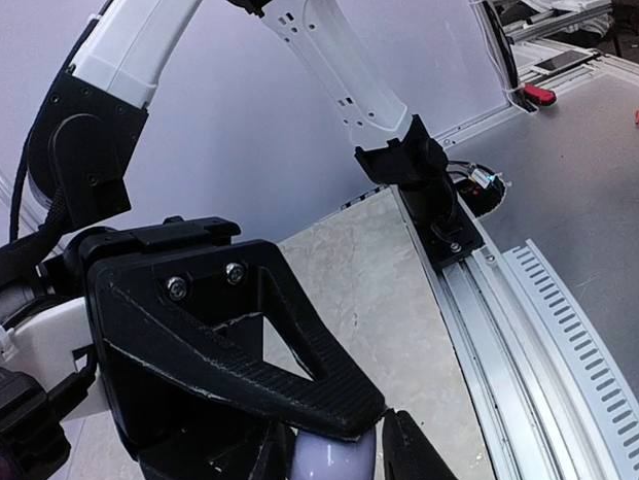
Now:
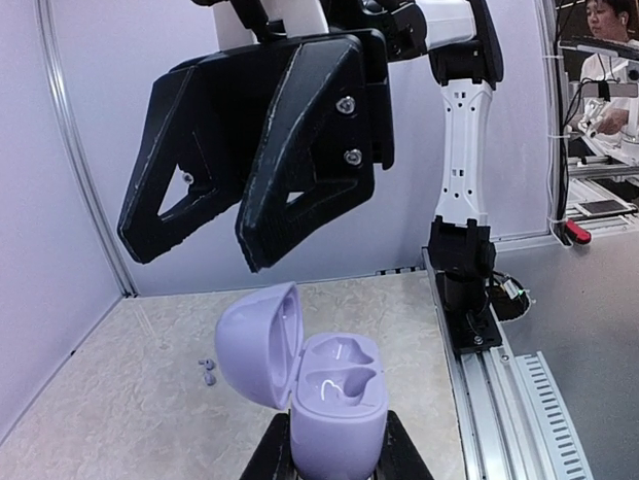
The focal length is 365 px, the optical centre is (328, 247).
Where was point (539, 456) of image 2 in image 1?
[554, 366]
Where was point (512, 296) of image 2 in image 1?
[485, 185]
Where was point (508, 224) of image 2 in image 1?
[462, 109]
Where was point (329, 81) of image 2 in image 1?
moved
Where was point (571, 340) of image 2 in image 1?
[562, 215]
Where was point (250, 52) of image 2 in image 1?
moved
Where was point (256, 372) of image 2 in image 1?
moved
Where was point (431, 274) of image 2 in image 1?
[394, 190]
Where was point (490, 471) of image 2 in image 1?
[501, 398]
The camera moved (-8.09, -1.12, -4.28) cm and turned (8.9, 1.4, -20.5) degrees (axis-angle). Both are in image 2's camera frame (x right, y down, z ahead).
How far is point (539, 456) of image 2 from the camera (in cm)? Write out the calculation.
In image 1: (554, 366)
Lens distortion: too large to triangulate
Depth by eye ~ 28.2 cm
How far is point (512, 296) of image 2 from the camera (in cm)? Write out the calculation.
In image 1: (485, 185)
Lens distortion: too large to triangulate
Depth by eye ~ 52.0 cm
